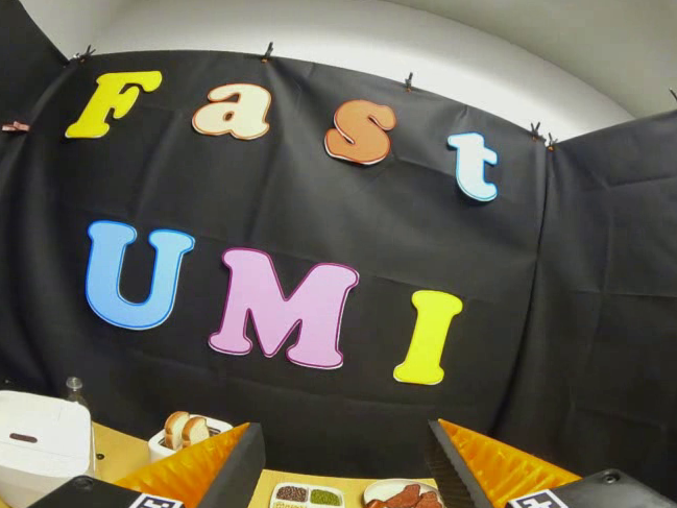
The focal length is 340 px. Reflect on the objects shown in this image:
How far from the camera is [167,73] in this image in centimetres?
89.2

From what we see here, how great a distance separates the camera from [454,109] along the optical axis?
3.448ft

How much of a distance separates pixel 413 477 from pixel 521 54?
221.5 cm

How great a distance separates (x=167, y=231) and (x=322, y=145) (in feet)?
1.70

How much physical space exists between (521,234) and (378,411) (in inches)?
31.24

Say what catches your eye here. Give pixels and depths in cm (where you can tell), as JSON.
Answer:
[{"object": "divided dish", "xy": [306, 502], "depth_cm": 53.0}, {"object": "bread container", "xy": [183, 434], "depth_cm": 49.5}, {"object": "plate", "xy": [380, 494]}]

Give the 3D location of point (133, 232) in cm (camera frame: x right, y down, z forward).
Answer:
(-58.0, -8.0, 81.5)

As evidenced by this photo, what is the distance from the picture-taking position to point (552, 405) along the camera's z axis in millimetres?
750

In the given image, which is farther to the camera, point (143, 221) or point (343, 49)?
point (343, 49)

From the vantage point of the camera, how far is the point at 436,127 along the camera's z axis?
1.01m

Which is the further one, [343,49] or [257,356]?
[343,49]

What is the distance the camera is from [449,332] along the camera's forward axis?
90.8cm

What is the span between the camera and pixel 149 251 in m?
0.82

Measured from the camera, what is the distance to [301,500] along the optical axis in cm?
53.7

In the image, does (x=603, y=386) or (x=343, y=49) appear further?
(x=343, y=49)

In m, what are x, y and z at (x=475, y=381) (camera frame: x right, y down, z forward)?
(0.422, 0.440, 0.899)

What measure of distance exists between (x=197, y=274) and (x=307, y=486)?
0.67 metres

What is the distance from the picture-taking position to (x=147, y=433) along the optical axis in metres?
0.73
